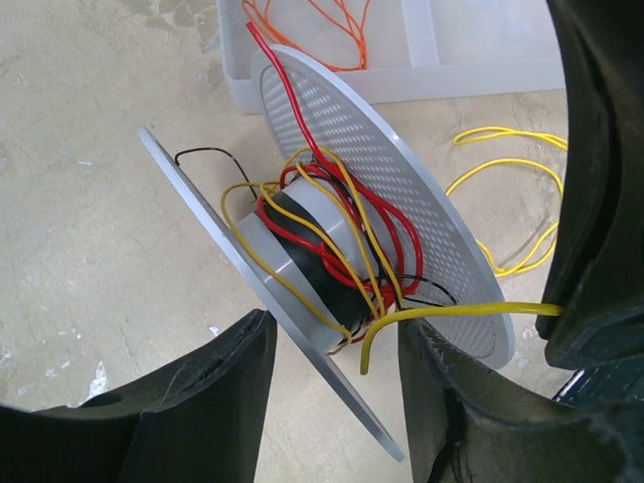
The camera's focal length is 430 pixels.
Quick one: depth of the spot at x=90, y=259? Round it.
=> It's 32cm away.
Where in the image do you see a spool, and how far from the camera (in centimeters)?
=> x=328, y=231, 19cm
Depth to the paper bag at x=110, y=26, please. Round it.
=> I can't spot any paper bag.
